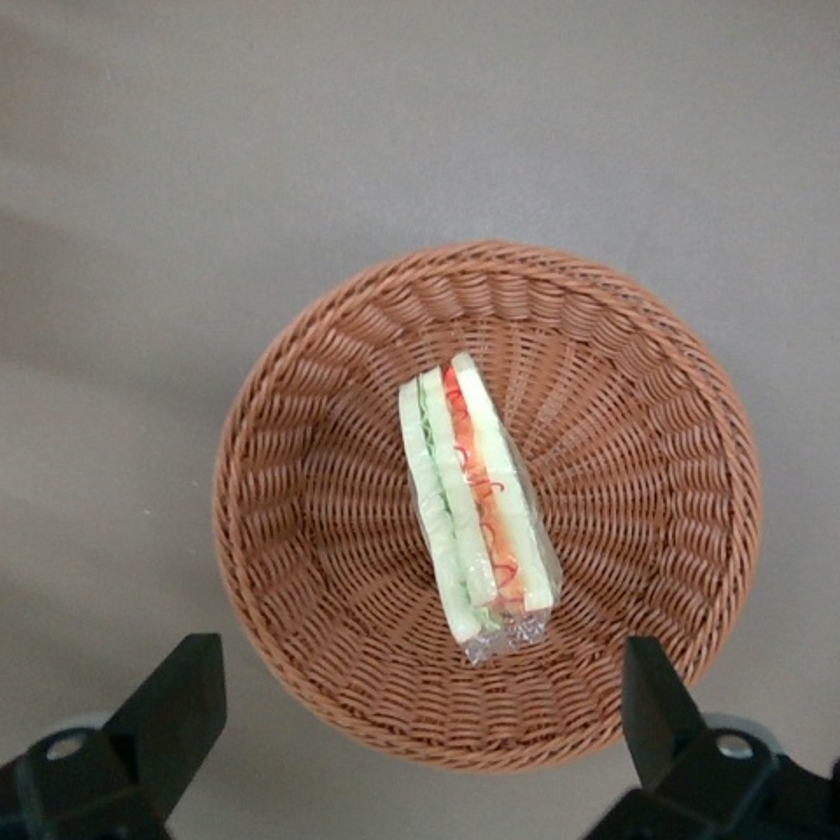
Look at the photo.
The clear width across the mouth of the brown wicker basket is 27.3 centimetres.
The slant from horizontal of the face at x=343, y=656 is 55°.
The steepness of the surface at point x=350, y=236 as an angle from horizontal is 0°.
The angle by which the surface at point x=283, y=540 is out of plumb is 29°.
